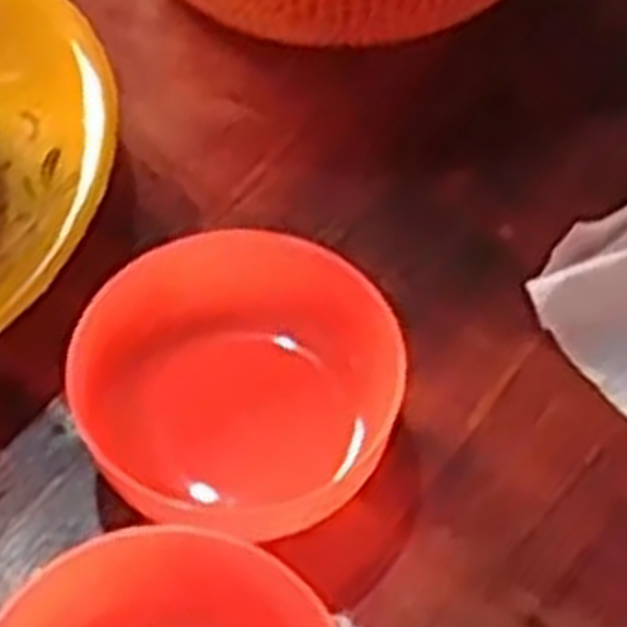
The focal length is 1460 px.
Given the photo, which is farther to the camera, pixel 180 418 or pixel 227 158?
pixel 227 158

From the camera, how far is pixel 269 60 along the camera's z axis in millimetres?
587

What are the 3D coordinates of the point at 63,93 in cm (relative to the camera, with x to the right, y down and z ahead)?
(-9.5, -8.4, 54.9)

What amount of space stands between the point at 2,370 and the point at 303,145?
14.4 centimetres

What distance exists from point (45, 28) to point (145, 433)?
0.18 m

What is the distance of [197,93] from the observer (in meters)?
0.58

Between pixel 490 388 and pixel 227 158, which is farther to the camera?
pixel 227 158

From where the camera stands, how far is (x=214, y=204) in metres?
0.55

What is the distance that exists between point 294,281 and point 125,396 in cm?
6.6

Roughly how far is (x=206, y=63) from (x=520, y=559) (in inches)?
9.56

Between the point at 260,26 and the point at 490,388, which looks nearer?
the point at 490,388

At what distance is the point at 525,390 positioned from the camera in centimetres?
49.9

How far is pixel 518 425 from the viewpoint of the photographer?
1.618ft

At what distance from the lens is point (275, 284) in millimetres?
475

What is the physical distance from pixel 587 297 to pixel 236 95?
0.551ft

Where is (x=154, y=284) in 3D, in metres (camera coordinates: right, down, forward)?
(-0.052, -0.009, 0.472)

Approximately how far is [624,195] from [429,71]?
92mm

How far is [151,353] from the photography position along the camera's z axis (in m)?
0.47

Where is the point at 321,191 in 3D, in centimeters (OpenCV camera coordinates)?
(0.3, -4.5, 53.9)

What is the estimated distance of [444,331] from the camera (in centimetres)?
50.6

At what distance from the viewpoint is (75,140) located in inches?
20.94
